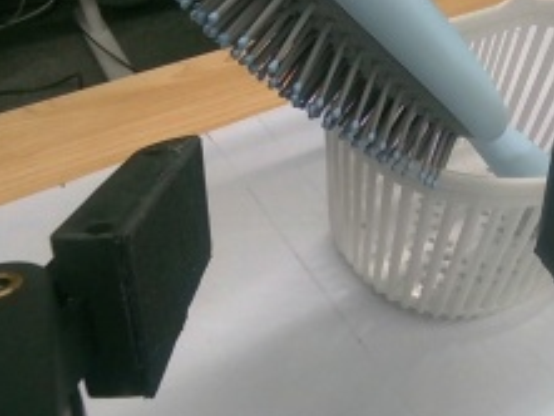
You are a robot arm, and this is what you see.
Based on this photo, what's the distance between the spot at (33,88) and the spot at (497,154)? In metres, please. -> 1.485 m
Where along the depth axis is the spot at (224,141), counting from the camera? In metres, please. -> 0.313 m
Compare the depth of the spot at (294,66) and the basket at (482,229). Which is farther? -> The basket at (482,229)
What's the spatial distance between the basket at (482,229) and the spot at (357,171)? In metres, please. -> 0.048 m
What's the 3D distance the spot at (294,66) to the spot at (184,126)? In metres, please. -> 0.228 m
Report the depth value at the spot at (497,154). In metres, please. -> 0.170 m
